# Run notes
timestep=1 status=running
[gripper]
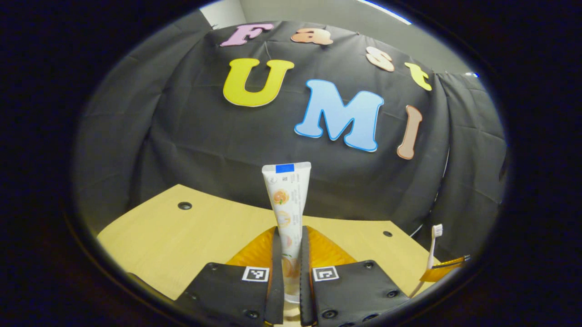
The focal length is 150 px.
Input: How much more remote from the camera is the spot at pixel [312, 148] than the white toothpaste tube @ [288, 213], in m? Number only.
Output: 0.476
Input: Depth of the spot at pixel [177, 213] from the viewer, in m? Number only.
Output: 0.372
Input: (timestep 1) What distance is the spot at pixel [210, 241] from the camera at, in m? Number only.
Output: 0.322
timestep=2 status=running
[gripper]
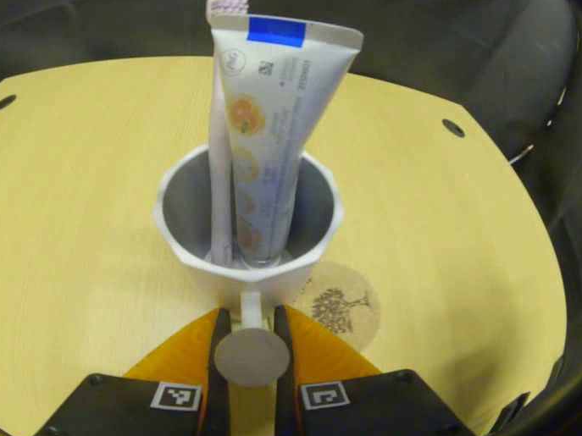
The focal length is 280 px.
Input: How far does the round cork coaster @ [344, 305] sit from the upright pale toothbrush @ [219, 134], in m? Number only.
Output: 0.173
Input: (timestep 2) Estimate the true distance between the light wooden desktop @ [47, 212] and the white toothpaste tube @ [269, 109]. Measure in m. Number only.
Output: 0.258
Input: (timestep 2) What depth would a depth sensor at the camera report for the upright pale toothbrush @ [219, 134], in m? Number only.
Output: 0.104
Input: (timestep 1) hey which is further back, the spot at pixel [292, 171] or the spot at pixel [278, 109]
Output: spot at pixel [278, 109]
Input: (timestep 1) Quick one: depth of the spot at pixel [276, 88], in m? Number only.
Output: 0.516
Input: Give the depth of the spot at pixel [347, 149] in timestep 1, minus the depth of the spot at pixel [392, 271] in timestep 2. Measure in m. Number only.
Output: 0.340
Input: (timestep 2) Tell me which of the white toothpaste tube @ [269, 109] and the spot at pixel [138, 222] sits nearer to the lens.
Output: white toothpaste tube @ [269, 109]
